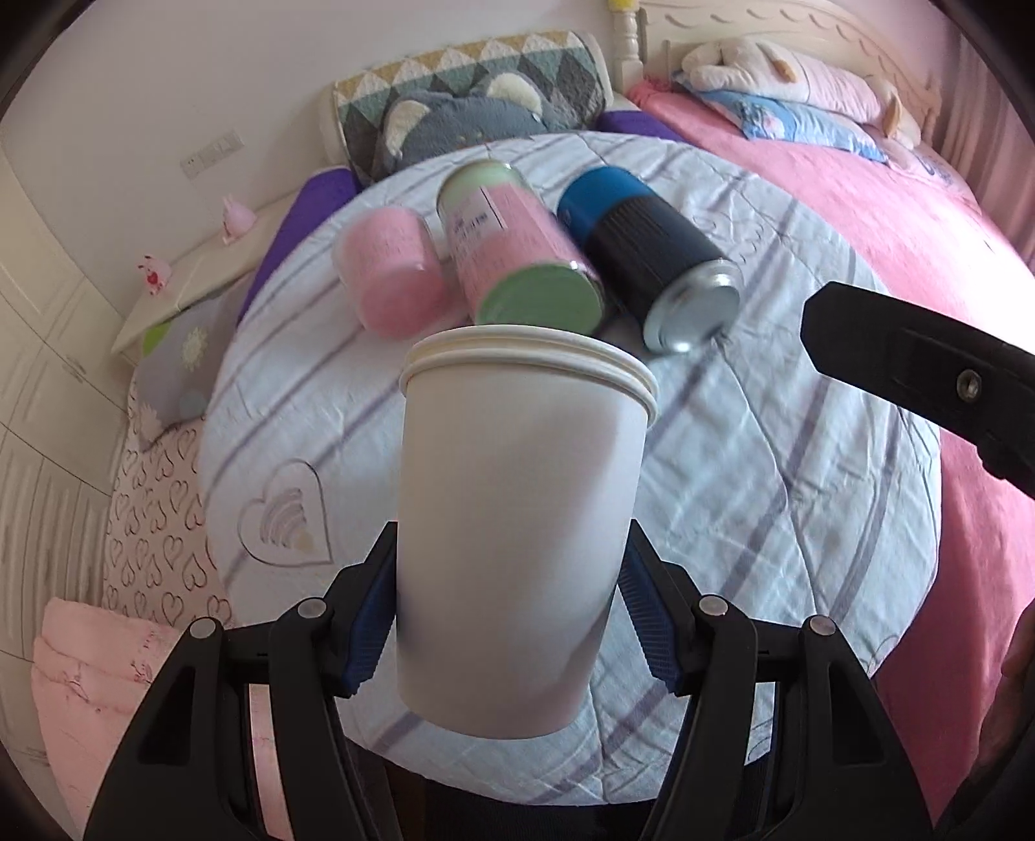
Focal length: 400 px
Would it be accurate to say the pink cup at column 386, row 261 is farther from the camera than the white paper cup at column 526, row 424? yes
If the true camera distance of the white paper cup at column 526, row 424 were mistakenly recorded as the distance of the pink cup at column 386, row 261, would the recorded value for the pink cup at column 386, row 261 be too high or too low? too low
In standard image coordinates, where y grows downward, which of the pink cup at column 386, row 261 or the white paper cup at column 526, row 424 has the smaller y value? the pink cup
